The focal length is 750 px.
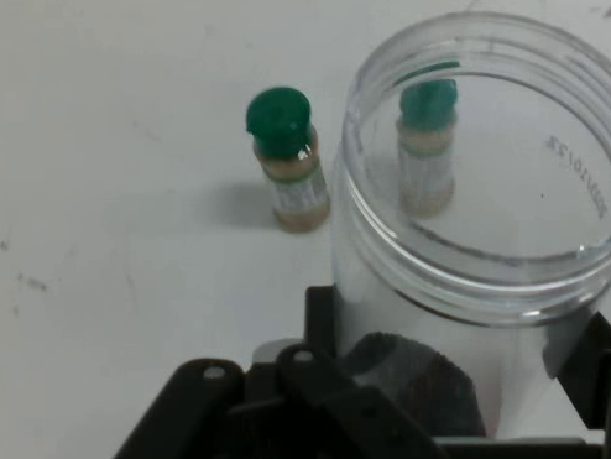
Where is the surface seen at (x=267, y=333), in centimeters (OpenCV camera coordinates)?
(-2.3, 6.3, 44.9)

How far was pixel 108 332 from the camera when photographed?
465 mm

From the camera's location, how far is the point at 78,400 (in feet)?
1.454

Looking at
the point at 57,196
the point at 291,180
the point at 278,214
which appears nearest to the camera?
the point at 291,180

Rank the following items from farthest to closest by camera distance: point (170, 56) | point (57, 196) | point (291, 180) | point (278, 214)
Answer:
point (170, 56) > point (57, 196) > point (278, 214) > point (291, 180)

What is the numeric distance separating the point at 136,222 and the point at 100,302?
6.2 centimetres

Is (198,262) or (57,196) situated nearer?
(198,262)

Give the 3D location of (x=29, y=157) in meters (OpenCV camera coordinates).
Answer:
(-0.200, -0.052, 0.552)

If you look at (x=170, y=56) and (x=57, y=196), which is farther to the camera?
(x=170, y=56)

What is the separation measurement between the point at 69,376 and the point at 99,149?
0.175 m

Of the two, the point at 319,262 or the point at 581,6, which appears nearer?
the point at 319,262

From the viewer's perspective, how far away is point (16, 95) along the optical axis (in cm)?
58.8

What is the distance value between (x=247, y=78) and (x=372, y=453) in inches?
19.06

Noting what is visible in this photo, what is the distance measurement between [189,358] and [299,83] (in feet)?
0.733

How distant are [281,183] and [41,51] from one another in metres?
0.287

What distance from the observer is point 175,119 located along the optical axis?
1.813ft

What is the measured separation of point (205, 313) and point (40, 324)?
0.346ft

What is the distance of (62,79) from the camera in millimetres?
591

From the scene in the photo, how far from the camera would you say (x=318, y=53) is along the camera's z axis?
568 mm

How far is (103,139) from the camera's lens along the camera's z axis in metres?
0.552

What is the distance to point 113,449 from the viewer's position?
42.4cm

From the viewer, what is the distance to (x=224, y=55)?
581 millimetres

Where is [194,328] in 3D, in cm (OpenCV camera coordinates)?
(-6.8, 6.1, 45.8)
